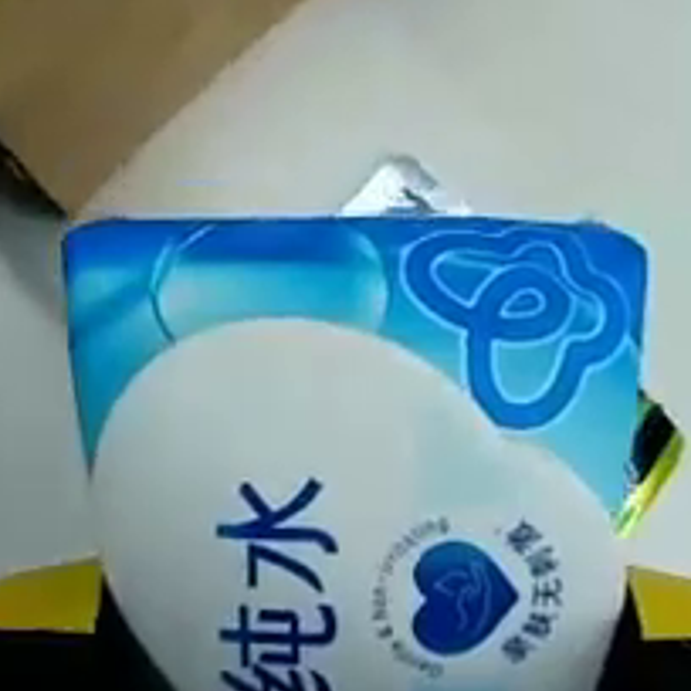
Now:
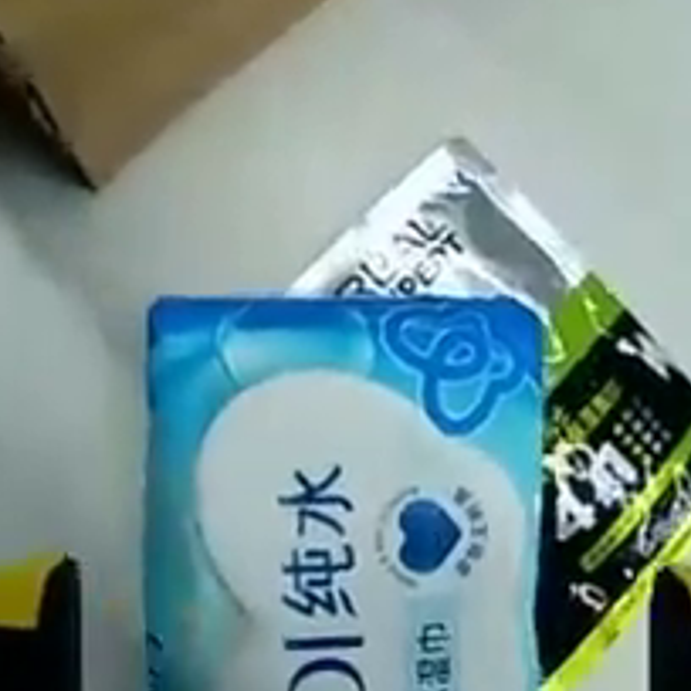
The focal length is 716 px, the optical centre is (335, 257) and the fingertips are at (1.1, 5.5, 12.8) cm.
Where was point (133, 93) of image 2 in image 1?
[91, 130]
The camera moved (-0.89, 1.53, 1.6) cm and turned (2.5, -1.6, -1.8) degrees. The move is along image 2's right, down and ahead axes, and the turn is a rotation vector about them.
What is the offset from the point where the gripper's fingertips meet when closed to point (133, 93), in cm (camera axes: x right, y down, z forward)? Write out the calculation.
Same point in image 1: (91, 130)
Lens distortion: noticeable, but triangulation still works here
Without the rotation = (91, 130) rotated by (-2.5, 1.6, 1.8) degrees = (118, 156)
Parallax in y = 156 - 93 = 63 px
Pixels from centre = 156 - 257 = -101 px
Depth = (focal length * move down - pixels from centre * move ahead) / parallax = (716 * 1.53 - (-101) * 1.6) / 63 = (1095.48 - (-161.6)) / 63 = 1257.08 / 63 = 20.0 cm
Right of the camera ~ -5.9 cm
Down from the camera ~ -4.8 cm
Offset = (right, down, depth) - fingertips = (-5.9, -4.8, 20.0) - (1.1, 5.5, 12.8) = (-7.0, -10.3, 7.2) cm
Between the fingers? no
